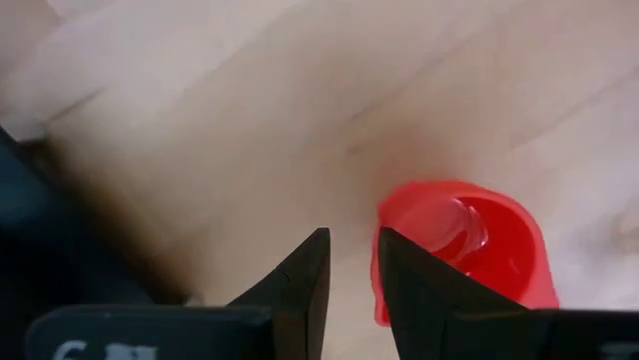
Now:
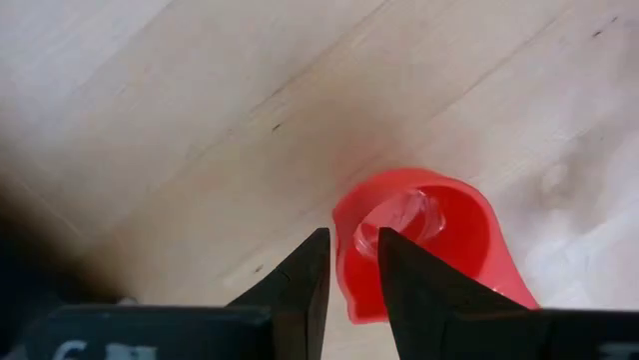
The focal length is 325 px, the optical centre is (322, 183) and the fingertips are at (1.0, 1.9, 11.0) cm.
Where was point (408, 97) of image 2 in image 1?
[485, 131]
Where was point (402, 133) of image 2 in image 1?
[474, 165]
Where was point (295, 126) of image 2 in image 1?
[370, 149]
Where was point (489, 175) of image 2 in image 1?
[564, 213]
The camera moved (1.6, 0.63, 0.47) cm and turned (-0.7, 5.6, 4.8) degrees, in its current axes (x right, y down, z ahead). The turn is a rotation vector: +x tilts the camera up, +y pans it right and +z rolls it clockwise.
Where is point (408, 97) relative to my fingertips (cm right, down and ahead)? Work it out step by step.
In image 1: (485, 131)
Lens distortion: small
Corrected for the turn = (485, 131) rotated by (0.7, -5.6, -4.8) degrees = (443, 118)
Parallax in x = 443 - 408 = 35 px
Pixels from centre = 443 - 322 = 121 px
Depth = (focal length · move right - pixels from centre · move ahead) / parallax = (325 · 1.6 - 121 · 0.47) / 35 = (520 - 56.87) / 35 = 463.13 / 35 = 13.2 cm
Right of the camera = (x - centre x) · depth / focal length = (408 - 322) · 13.2 / 325 = 3.5 cm
Down from the camera = (y - centre y) · depth / focal length = (97 - 183) · 13.2 / 325 = -3.5 cm
Offset = (right, down, depth) - fingertips = (3.5, -3.5, 13.2) - (1.0, 1.9, 11.0) = (2.5, -5.4, 2.2) cm
Would the fingertips close on that exact spot? no
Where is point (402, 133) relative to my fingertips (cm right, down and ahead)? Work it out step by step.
In image 1: (474, 165)
Lens distortion: small
Corrected for the turn = (474, 165) rotated by (0.7, -5.6, -4.8) degrees = (435, 151)
Parallax in x = 435 - 402 = 33 px
Pixels from centre = 435 - 322 = 113 px
Depth = (focal length · move right - pixels from centre · move ahead) / parallax = (325 · 1.6 - 113 · 0.47) / 33 = (520 - 53.11) / 33 = 466.89 / 33 = 14.1 cm
Right of the camera = (x - centre x) · depth / focal length = (402 - 322) · 14.1 / 325 = 3.5 cm
Down from the camera = (y - centre y) · depth / focal length = (133 - 183) · 14.1 / 325 = -2.2 cm
Offset = (right, down, depth) - fingertips = (3.5, -2.2, 14.1) - (1.0, 1.9, 11.0) = (2.5, -4.1, 3.1) cm
Would the fingertips close on that exact spot? no
